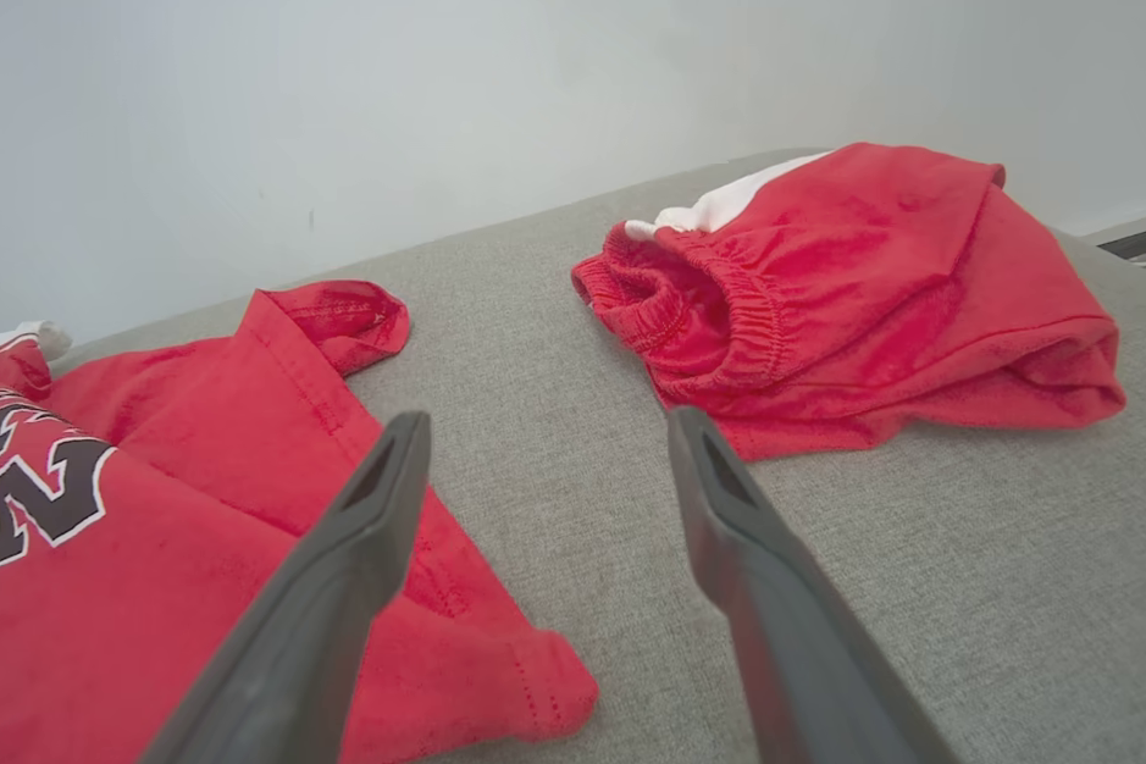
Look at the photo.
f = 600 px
[request] Would the red cloth seen at (x=881, y=303) make it through a 3.6 inches-wide passage?
[reply] no
[request] How far does the garment seen at (x=46, y=529) lie from the point of view of this shot in inches?
[reply] about 8.1 inches
[request] Give the depth of the red cloth seen at (x=881, y=303) relative to the camera. Measure in inches.
[reply] about 7.4 inches
